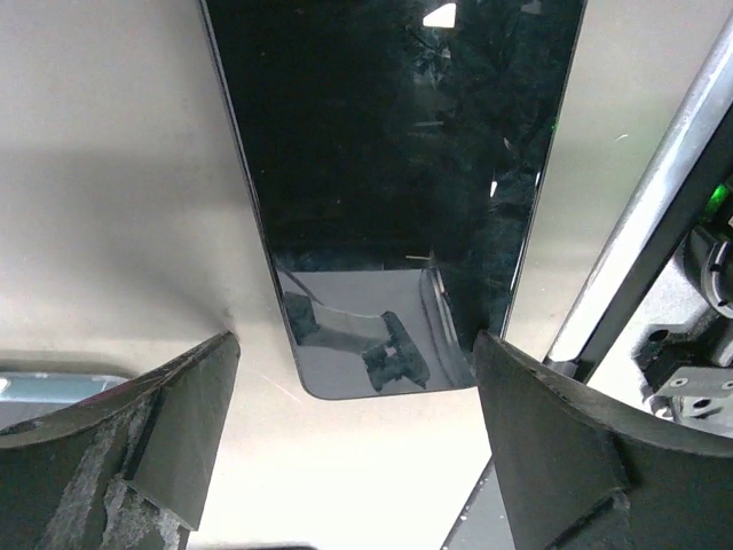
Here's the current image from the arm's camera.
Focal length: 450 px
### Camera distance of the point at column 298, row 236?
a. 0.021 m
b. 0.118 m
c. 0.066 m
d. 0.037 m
b. 0.118 m

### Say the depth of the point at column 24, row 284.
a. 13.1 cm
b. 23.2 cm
a. 13.1 cm

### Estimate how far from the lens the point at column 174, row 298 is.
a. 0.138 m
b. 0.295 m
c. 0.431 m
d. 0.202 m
a. 0.138 m

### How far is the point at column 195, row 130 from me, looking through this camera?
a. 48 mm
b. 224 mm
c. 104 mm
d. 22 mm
c. 104 mm

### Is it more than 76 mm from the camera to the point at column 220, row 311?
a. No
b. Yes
b. Yes

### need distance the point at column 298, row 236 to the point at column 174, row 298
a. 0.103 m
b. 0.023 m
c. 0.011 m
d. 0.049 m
d. 0.049 m

